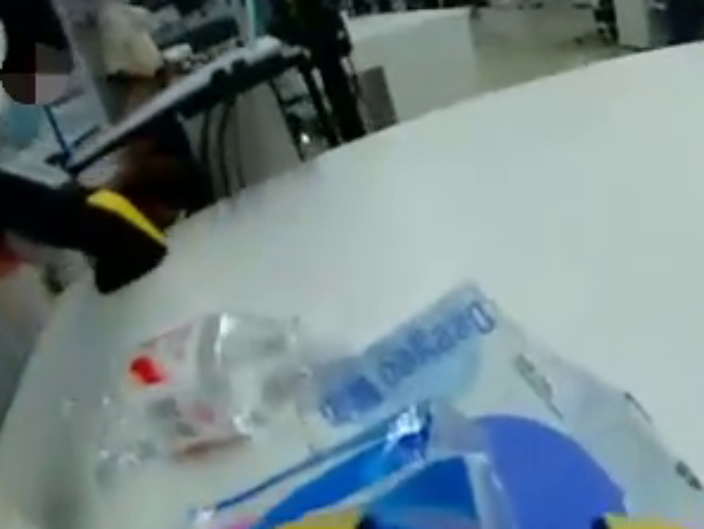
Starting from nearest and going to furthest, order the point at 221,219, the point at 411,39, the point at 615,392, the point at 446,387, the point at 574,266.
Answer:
the point at 615,392
the point at 446,387
the point at 574,266
the point at 221,219
the point at 411,39

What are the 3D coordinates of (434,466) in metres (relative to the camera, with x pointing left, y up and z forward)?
(-0.022, -0.057, 0.132)

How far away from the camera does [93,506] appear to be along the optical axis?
0.242 meters

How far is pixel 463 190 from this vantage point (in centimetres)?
38.6

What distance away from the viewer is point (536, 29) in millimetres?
4580

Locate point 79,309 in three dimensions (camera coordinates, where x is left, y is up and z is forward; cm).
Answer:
(31.5, -4.3, 50.5)

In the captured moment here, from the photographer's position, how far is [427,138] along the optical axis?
521 mm

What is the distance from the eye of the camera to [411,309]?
281 millimetres

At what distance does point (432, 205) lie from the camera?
0.382 metres

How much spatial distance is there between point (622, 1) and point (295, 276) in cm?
421.6

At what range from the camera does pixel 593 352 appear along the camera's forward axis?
204mm

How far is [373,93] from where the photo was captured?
1846 mm

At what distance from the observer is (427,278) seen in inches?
11.81

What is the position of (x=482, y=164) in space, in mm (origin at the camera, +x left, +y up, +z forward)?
(-111, 88, 417)

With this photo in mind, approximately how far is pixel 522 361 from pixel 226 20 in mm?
5157

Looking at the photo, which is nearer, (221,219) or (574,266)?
(574,266)

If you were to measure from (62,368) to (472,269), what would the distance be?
1.237 feet

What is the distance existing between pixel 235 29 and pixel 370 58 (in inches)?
134.63

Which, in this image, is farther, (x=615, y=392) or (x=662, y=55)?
(x=662, y=55)

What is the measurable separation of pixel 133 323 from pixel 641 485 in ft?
1.323

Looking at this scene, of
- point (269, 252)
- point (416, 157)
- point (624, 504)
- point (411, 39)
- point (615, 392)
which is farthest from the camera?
point (411, 39)

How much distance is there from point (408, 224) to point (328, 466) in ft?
0.717

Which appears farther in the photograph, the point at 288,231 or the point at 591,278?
the point at 288,231
